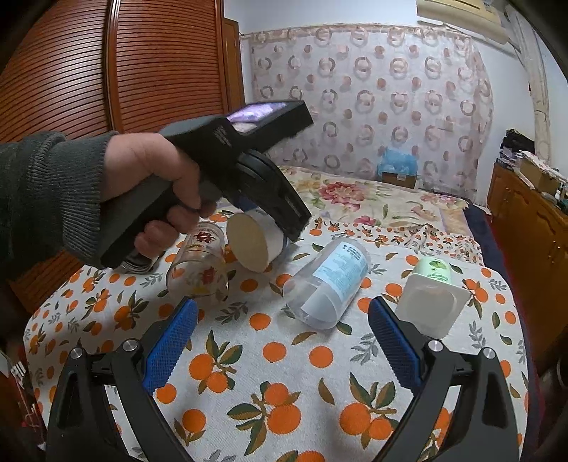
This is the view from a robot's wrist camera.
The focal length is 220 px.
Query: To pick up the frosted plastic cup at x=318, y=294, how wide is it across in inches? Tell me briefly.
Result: Approximately 2.0 inches.
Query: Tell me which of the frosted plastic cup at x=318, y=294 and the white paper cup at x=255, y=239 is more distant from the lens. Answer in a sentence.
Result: The farther one is the white paper cup.
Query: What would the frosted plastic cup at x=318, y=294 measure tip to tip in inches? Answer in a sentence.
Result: That's around 3.7 inches.
